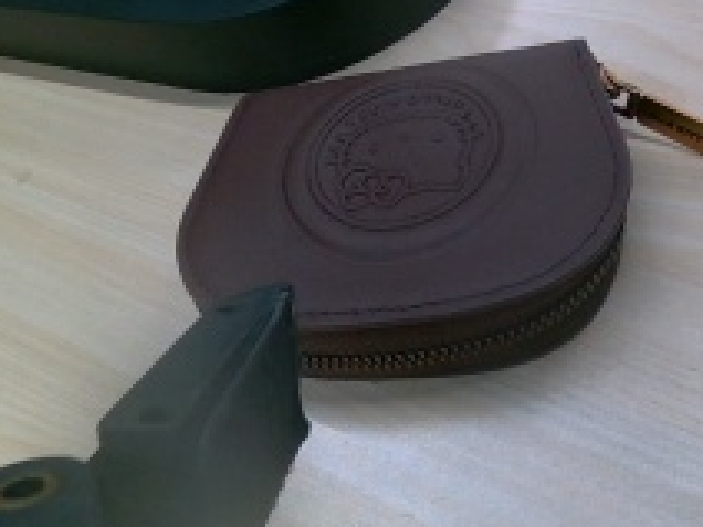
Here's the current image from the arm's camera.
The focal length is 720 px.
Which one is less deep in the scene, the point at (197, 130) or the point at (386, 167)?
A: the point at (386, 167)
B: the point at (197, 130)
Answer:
A: the point at (386, 167)
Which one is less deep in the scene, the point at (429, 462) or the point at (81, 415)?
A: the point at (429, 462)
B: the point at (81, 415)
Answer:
A: the point at (429, 462)
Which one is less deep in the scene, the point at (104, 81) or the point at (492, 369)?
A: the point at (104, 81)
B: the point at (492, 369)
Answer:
B: the point at (492, 369)
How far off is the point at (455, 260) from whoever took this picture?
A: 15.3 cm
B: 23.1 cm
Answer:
A: 15.3 cm
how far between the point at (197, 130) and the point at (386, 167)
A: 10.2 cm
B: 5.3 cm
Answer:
A: 10.2 cm
